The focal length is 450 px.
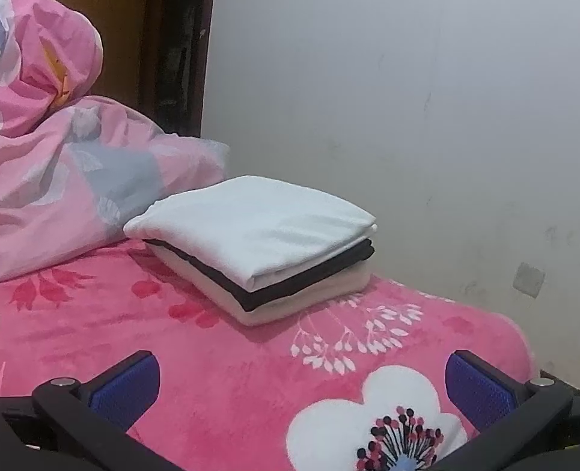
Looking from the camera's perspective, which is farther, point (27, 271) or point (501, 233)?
point (501, 233)

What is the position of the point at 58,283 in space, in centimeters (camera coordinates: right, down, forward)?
(-32.2, 6.4, 56.1)

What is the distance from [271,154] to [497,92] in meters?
0.993

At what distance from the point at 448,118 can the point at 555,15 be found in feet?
1.523

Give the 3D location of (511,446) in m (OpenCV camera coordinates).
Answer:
(0.037, 0.036, 0.063)

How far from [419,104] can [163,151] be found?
33.86 inches

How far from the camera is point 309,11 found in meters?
1.558

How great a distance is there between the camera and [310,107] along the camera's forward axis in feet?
5.430

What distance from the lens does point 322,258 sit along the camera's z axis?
0.550 metres

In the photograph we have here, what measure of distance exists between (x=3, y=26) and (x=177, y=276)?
27.40 inches

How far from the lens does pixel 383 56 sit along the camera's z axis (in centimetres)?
137.8

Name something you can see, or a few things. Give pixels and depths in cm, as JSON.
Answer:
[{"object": "pink flowered bed sheet", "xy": [219, 371], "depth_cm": 44.2}]

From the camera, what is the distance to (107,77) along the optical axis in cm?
239.9

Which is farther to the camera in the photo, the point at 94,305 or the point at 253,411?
the point at 94,305

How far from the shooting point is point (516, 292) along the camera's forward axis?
1.207 m

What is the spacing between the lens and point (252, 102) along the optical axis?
1.897 m

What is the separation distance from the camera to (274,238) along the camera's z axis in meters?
0.525

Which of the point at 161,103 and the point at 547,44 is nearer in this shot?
the point at 547,44
